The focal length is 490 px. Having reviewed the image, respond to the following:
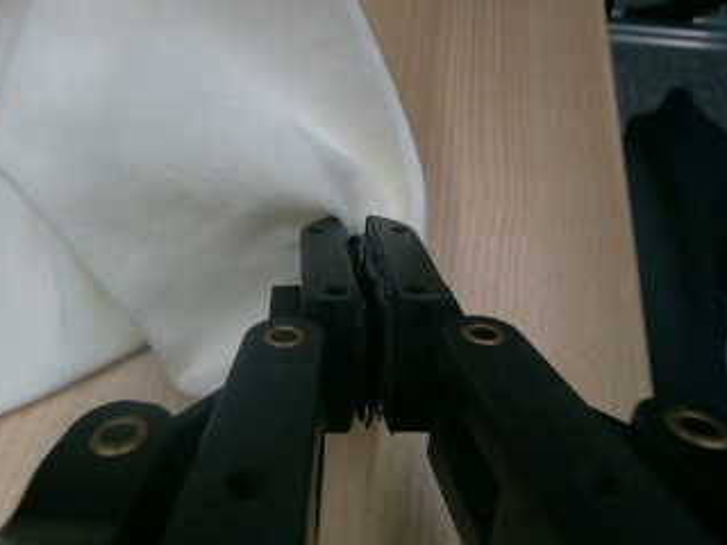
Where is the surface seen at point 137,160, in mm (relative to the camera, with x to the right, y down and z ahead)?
(-41, -20, 85)

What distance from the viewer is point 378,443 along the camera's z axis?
0.358 ft

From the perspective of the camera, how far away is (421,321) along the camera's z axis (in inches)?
3.06

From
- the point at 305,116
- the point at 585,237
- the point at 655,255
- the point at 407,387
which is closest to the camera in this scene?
the point at 407,387

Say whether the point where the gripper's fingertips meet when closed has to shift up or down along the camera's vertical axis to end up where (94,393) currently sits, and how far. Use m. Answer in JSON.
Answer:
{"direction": "down", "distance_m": 0.022}

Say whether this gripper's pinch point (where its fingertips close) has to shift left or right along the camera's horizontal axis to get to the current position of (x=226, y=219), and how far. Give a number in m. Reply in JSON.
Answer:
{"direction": "left", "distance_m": 0.027}

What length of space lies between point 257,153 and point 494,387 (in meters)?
0.061

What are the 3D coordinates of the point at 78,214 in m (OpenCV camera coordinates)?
(-0.052, -0.011, 0.085)

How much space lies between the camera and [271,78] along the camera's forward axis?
0.325 feet

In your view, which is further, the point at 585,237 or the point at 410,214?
the point at 585,237

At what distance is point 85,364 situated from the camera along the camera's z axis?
113mm

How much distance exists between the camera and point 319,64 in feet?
0.333

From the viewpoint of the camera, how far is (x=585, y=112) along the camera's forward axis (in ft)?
0.498

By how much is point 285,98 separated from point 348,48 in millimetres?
17

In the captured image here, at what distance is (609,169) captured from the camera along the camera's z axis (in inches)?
5.64

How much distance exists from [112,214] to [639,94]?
46.66 inches

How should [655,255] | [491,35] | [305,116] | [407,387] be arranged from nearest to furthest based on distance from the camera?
[407,387] < [305,116] < [491,35] < [655,255]

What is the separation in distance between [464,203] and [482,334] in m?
0.067

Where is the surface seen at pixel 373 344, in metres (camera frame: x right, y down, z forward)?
(0.002, 0.013, 0.087)

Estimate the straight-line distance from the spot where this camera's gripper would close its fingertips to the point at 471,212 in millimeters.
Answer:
43

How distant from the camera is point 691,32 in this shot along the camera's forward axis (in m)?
1.096

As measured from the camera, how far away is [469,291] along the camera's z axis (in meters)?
0.126

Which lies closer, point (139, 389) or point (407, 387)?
point (407, 387)

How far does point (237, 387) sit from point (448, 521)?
0.065 meters

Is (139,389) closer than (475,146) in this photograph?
Yes

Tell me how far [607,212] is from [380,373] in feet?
0.289

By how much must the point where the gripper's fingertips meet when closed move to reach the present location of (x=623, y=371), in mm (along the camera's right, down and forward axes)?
(60, 16, 6)
